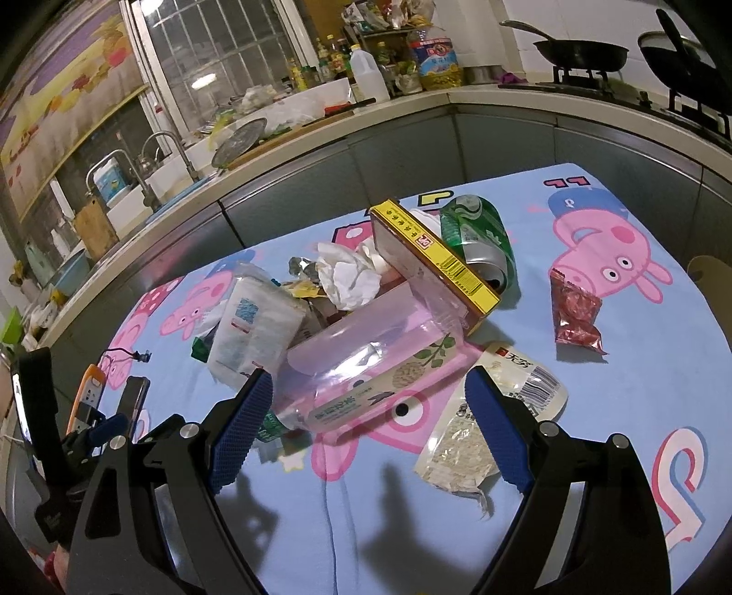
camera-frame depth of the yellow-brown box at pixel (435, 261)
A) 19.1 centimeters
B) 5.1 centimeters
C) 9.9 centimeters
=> A)
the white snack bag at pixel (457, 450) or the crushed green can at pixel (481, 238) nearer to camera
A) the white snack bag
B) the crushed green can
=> A)
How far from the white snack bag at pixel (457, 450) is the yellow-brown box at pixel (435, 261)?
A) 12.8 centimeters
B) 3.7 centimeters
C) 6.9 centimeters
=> A)
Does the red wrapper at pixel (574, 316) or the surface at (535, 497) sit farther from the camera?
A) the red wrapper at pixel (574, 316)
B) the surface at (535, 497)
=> A)
